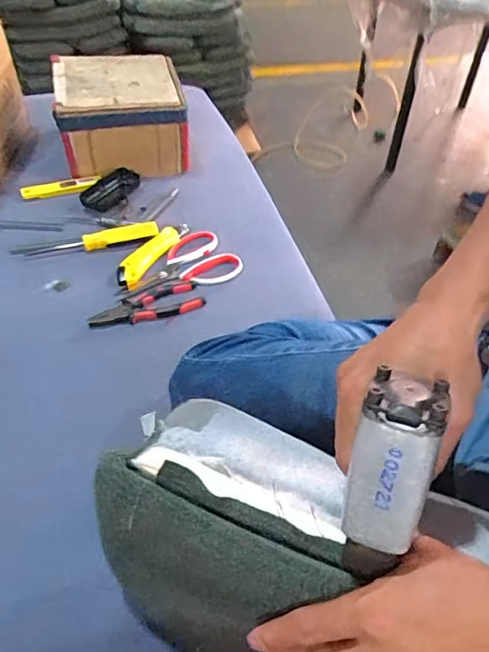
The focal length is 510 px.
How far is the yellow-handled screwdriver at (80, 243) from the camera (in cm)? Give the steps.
Edges: (12, 254), (157, 225)
Physical size across the view: about 22.7 cm
Size in pixels = sqrt((157 - 12)^2 + (254 - 225)^2) = 148 px
Depth = focal length * physical size / size in pixels = 510 * 22.7 / 148 = 78.2 cm
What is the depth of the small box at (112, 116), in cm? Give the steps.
Edges: (52, 115), (187, 115)
Physical size across the view: about 24.6 cm
Size in pixels = 187 - 52 = 135 px
Depth = focal length * physical size / size in pixels = 510 * 24.6 / 135 = 92.9 cm
